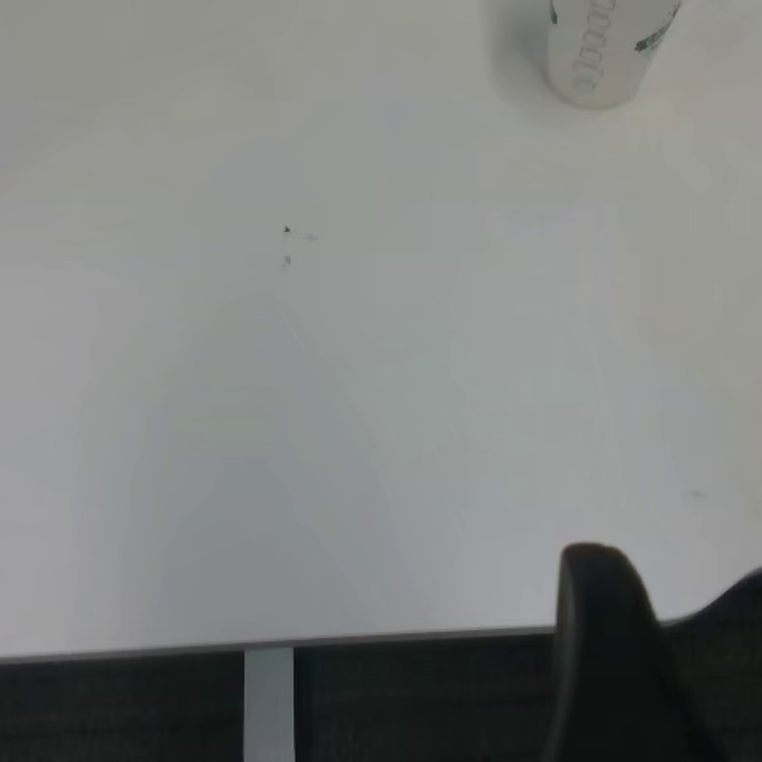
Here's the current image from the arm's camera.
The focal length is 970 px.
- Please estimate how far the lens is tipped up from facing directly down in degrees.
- ~27 degrees
